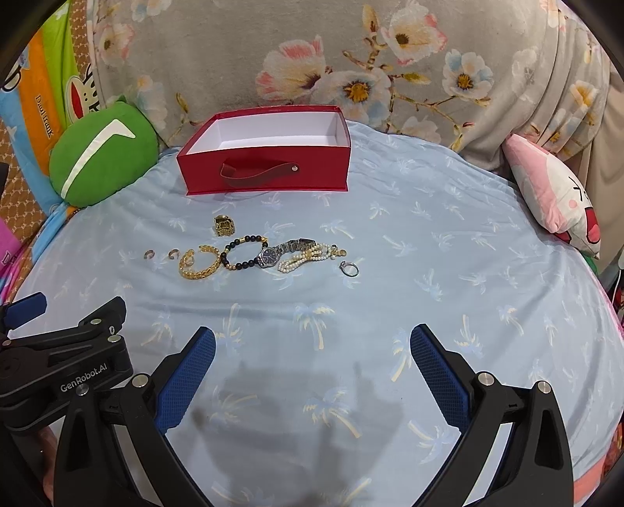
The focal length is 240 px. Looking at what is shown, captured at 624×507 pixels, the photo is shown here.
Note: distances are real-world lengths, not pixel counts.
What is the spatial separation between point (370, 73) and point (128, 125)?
26.66 inches

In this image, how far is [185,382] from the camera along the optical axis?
0.251 feet

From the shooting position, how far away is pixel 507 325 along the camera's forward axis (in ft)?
0.770

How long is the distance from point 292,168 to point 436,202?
0.962ft

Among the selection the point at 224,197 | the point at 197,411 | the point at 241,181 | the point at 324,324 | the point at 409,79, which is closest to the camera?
the point at 197,411

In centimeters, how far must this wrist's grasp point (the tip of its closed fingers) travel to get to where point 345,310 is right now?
13.5

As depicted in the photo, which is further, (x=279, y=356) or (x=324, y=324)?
(x=324, y=324)

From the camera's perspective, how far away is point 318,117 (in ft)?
1.782

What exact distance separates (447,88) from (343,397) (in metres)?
0.729

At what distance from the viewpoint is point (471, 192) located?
0.486m

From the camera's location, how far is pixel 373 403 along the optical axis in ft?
0.610

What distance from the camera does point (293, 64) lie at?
0.444 metres

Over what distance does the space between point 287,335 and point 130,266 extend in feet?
0.879

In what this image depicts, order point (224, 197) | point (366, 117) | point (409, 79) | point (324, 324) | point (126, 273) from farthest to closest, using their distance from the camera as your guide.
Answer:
point (366, 117), point (409, 79), point (224, 197), point (126, 273), point (324, 324)

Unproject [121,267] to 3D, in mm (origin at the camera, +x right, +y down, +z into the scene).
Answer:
(-299, 9, 289)

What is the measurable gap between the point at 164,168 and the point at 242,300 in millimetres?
474

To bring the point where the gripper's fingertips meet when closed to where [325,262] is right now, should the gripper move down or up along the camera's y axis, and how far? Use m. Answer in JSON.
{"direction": "up", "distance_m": 0.036}

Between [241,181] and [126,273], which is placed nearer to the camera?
[126,273]

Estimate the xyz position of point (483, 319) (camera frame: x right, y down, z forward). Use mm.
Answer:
(215, 73, 245)

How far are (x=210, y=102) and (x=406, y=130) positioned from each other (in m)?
0.566

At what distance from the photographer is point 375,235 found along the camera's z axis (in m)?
0.353

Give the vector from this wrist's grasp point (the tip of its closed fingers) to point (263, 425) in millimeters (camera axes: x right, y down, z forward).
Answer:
(-44, 103, 40)

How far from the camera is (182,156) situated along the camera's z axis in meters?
0.372

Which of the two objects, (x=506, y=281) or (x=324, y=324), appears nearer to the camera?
(x=324, y=324)

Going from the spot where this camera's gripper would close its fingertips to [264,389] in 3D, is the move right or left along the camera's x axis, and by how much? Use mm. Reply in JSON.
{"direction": "left", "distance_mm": 45}

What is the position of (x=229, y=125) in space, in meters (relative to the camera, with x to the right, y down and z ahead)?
(-0.227, -0.367, 0.548)

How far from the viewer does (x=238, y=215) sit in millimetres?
384
